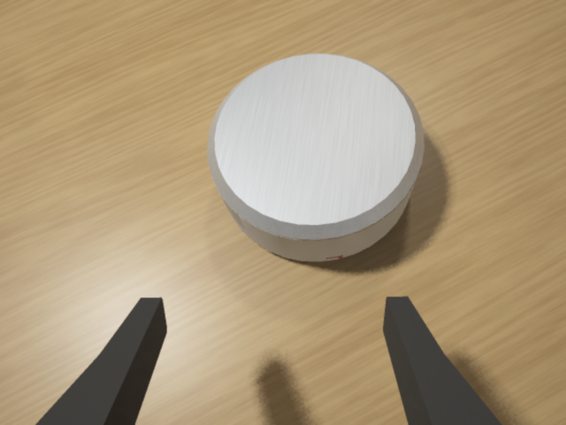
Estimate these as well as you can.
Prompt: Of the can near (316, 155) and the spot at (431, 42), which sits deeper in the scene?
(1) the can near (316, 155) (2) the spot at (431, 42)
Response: 2

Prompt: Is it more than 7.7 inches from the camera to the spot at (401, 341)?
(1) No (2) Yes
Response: 1

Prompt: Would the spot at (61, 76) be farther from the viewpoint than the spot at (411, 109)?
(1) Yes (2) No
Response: 1

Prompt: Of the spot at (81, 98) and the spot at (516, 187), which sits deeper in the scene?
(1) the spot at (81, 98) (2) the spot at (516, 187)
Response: 1

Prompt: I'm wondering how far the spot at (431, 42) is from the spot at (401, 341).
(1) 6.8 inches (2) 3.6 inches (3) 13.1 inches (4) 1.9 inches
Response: 1

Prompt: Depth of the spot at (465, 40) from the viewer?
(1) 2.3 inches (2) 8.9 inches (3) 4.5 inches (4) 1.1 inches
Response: 2

